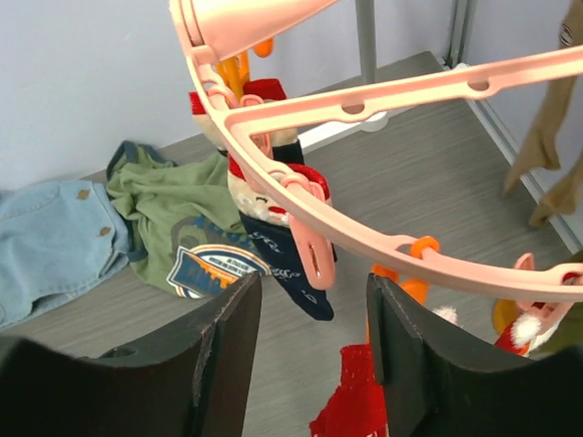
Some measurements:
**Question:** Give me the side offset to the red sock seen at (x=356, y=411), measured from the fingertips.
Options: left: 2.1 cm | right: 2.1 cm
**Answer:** right: 2.1 cm

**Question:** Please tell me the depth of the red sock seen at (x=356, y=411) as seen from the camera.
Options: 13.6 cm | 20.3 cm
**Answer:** 20.3 cm

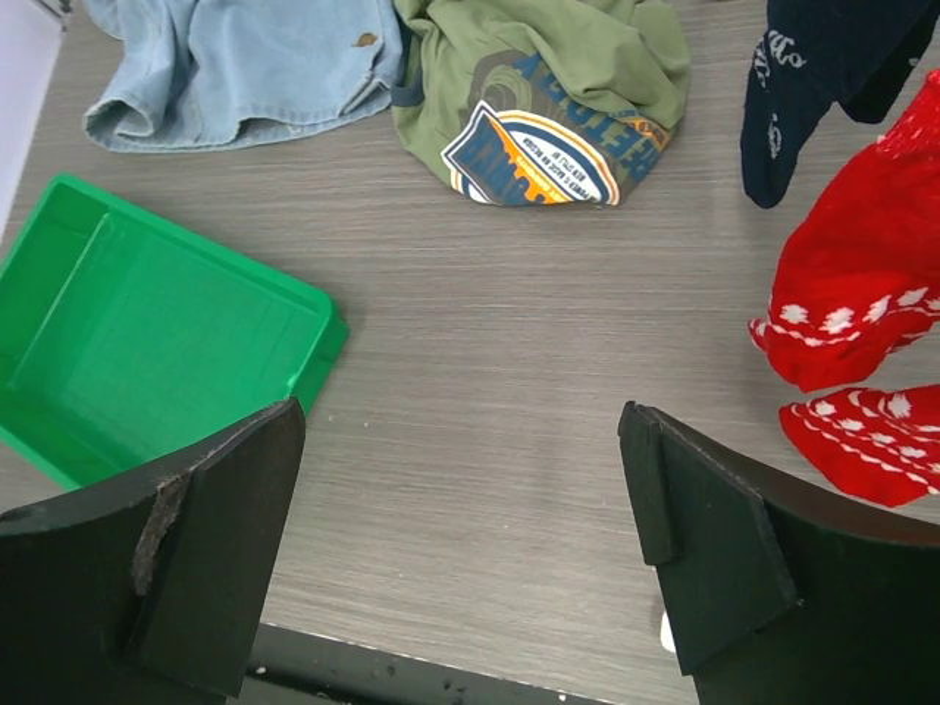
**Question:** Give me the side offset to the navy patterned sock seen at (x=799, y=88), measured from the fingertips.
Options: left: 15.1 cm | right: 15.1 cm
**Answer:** right: 15.1 cm

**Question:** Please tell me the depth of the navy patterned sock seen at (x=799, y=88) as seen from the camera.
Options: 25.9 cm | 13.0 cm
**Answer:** 25.9 cm

